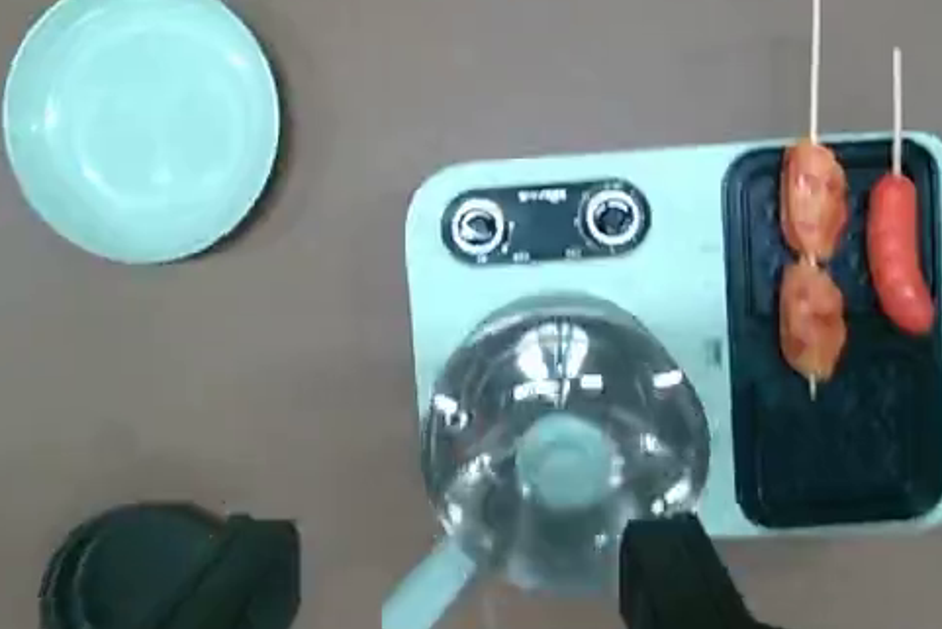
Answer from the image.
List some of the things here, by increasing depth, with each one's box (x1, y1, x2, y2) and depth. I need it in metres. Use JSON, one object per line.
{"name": "meat skewer", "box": [868, 49, 936, 335], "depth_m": 0.465}
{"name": "black round object", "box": [591, 202, 635, 237], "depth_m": 0.484}
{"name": "black round object", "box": [460, 214, 497, 247], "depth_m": 0.489}

